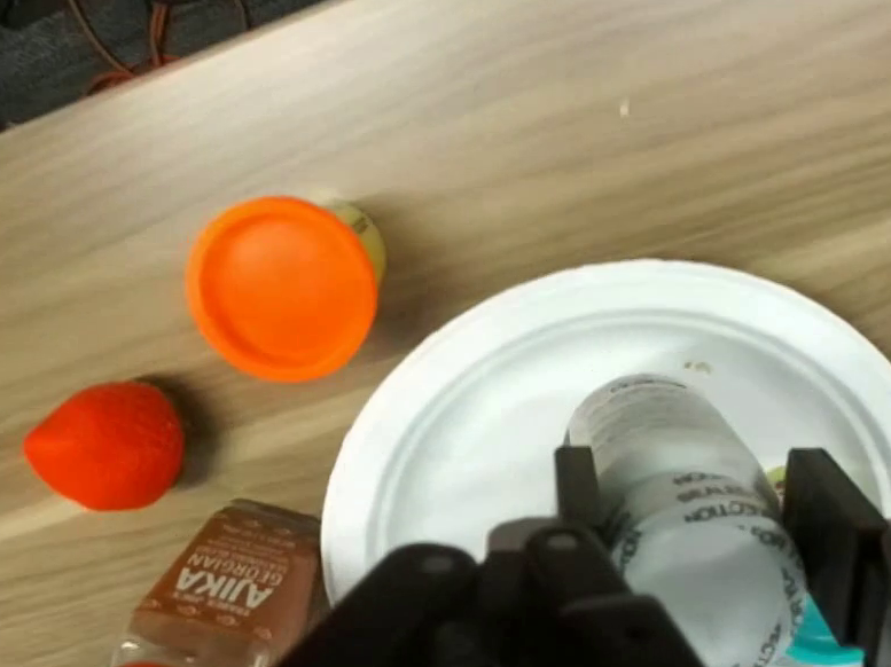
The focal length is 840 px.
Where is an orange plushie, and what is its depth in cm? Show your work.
Location: (104, 446)
Edges: (71, 397), (154, 501)
Size in pixels = sqrt((154 - 71)**2 + (501 - 397)**2) = 133 px
Actual size ~ 4.2 cm
Depth = focal length * actual size / size in pixels = 840 * 4.2 / 133 = 26.5 cm
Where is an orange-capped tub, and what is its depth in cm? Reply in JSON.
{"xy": [284, 288], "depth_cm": 23.1}
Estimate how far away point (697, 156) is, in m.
0.27
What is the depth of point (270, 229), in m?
0.23
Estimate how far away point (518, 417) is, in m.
0.29
